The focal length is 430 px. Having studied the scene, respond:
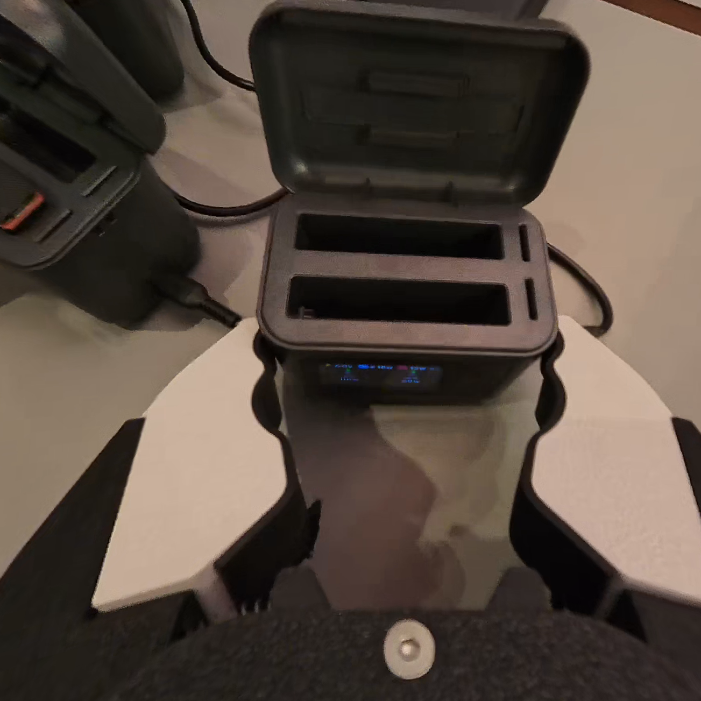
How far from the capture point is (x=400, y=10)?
0.290 feet

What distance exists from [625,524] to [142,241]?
15.2 cm

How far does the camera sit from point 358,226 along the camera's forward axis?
121 millimetres

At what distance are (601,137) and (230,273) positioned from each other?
171mm

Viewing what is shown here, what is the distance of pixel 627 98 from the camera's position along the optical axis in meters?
0.183

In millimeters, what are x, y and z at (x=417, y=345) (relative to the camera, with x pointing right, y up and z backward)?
(17, 1, -104)

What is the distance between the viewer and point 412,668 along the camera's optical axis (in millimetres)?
52

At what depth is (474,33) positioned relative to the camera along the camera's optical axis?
8.8 centimetres

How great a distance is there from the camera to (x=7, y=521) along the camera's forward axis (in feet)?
0.517

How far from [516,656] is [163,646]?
4.2 cm

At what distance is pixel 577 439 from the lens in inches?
3.02

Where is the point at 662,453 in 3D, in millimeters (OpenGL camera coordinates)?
(57, -19, -72)

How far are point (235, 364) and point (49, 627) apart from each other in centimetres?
5.7

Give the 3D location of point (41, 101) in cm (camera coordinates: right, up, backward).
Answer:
(-8.8, 7.2, -13.9)

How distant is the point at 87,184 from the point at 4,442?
9.6 cm

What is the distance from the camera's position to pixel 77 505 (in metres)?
0.077

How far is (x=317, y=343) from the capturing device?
10.6 cm
